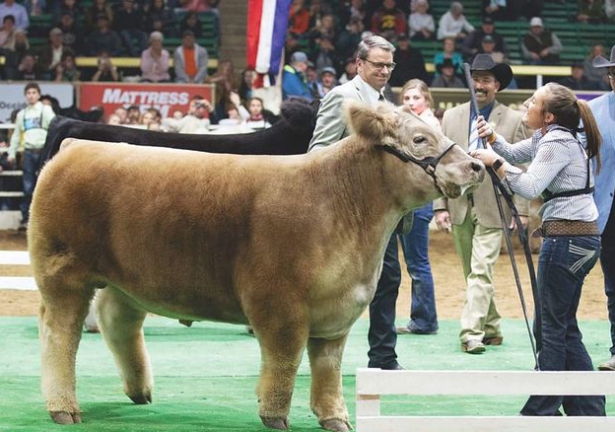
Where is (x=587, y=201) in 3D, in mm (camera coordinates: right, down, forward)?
(1570, -80, 7077)

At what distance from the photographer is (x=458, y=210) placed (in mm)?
10437

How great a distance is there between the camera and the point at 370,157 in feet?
23.1

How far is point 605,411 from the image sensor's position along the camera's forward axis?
757cm

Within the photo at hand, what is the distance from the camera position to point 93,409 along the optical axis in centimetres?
764

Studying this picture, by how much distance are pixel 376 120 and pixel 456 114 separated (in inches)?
144

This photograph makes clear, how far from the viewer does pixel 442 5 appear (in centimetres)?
2645

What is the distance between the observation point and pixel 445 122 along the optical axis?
34.7ft

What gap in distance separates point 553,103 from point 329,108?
1.47 meters

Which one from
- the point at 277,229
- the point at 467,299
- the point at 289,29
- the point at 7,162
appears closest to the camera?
the point at 277,229

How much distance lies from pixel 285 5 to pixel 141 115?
432 centimetres

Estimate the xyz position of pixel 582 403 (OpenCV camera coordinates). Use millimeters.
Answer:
(1552, 1058, 7129)

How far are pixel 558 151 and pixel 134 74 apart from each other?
708 inches

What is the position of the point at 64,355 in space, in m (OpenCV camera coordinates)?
(-1.38, 0.79, 7.21)

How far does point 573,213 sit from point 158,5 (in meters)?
18.9

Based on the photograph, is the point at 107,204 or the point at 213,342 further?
the point at 213,342

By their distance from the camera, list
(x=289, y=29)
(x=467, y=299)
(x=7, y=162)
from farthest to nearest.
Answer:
(x=289, y=29), (x=7, y=162), (x=467, y=299)

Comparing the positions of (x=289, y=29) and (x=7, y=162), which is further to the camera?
(x=289, y=29)

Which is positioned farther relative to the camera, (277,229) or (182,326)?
(182,326)

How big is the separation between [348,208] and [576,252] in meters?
1.29

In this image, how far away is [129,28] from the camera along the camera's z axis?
81.3 ft

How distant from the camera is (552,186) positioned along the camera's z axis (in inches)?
279

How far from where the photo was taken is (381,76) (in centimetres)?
816
